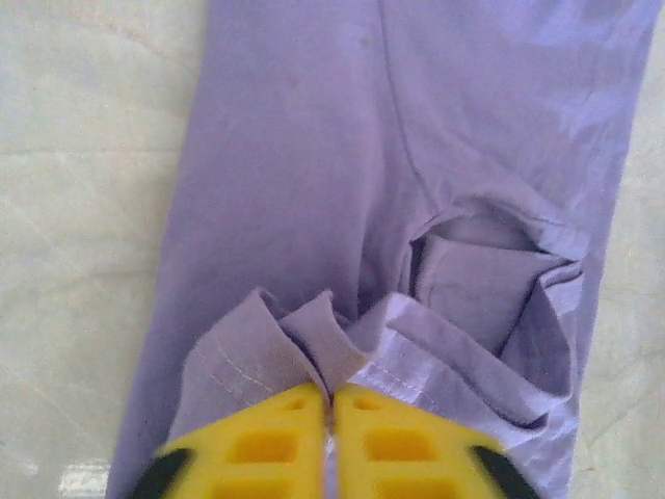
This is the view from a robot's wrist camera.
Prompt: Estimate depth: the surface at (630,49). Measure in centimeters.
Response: Close to 22.8 centimeters.

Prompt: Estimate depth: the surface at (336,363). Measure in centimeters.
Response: Close to 9.0 centimeters.

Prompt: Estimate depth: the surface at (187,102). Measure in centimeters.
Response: Close to 14.9 centimeters.

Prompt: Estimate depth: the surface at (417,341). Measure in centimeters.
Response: Close to 15.0 centimeters.

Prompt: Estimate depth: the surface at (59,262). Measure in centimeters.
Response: Close to 13.9 centimeters.

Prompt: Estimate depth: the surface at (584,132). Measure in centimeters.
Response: Close to 22.2 centimeters.

